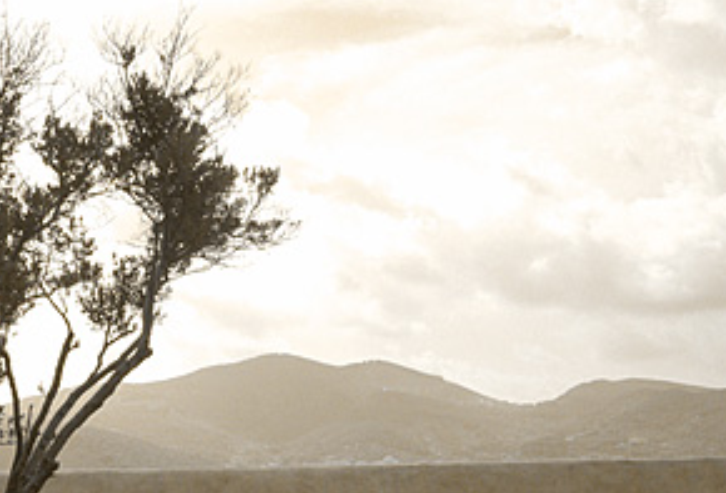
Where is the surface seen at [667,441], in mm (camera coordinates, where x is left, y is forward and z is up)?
(-8491, 33178, -5527)

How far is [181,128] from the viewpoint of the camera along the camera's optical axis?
941 centimetres

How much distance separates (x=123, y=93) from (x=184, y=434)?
30.0 meters

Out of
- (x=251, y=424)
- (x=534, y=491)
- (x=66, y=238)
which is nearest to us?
(x=66, y=238)

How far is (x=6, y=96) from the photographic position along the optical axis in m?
8.73

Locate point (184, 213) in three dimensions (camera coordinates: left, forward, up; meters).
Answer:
(1.48, 9.46, 0.27)

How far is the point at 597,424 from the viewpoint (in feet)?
122

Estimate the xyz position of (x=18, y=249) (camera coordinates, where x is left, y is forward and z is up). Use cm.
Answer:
(268, 874, -1)

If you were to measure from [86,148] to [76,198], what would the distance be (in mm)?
440

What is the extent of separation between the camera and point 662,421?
35752 mm

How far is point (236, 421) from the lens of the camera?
4043 centimetres

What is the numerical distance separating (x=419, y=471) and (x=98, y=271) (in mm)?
6365

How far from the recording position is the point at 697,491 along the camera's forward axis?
1451 centimetres

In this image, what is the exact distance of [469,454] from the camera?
112ft

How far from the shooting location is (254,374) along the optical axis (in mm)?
44643

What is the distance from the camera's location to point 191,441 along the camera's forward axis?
3748 centimetres

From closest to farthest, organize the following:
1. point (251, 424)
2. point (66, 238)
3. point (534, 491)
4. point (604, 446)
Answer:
point (66, 238) < point (534, 491) < point (604, 446) < point (251, 424)

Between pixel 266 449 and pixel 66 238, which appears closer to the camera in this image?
pixel 66 238

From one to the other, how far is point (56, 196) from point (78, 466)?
21.3 metres

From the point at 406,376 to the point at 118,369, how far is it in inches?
1443

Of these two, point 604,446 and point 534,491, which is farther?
point 604,446

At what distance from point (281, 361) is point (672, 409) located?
15.8m
